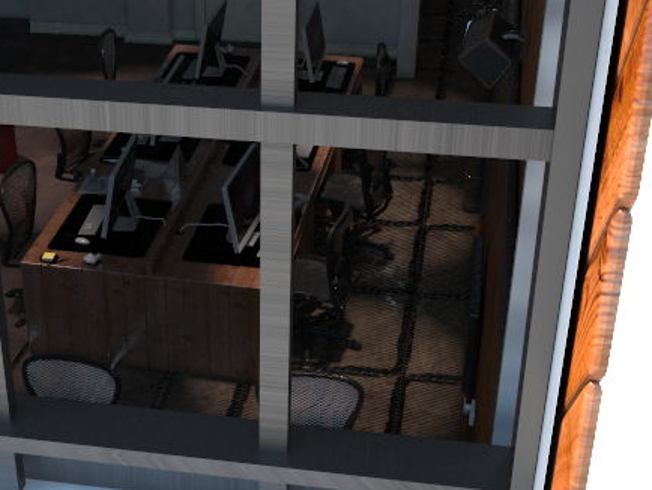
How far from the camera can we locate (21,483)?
301cm

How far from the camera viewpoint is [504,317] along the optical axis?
4293 millimetres

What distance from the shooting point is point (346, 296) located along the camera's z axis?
9.13 meters

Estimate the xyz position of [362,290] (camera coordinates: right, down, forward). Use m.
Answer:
(0.27, 0.35, 10.04)

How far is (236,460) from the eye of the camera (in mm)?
2807

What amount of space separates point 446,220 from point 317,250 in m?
1.18

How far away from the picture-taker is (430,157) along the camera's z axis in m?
12.1

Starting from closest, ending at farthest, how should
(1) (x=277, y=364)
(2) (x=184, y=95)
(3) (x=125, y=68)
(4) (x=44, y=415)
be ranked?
1. (2) (x=184, y=95)
2. (1) (x=277, y=364)
3. (4) (x=44, y=415)
4. (3) (x=125, y=68)

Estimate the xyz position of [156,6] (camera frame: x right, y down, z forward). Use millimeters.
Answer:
(-1800, -2526, 14252)

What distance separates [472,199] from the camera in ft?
36.5

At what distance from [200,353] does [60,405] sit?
5983 millimetres

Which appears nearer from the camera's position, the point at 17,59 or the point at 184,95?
the point at 184,95

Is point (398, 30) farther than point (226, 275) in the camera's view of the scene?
Yes

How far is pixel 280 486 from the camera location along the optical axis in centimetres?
288

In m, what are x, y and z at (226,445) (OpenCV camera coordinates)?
(-0.21, 0.43, 2.85)

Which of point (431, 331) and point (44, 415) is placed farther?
point (431, 331)

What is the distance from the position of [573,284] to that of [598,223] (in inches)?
7.7

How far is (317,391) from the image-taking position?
725 cm

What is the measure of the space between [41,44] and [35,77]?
12210 millimetres

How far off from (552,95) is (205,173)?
7.40 metres

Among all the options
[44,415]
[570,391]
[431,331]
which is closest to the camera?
[570,391]

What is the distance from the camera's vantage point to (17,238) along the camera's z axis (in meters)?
9.51

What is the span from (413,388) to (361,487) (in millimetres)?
6207
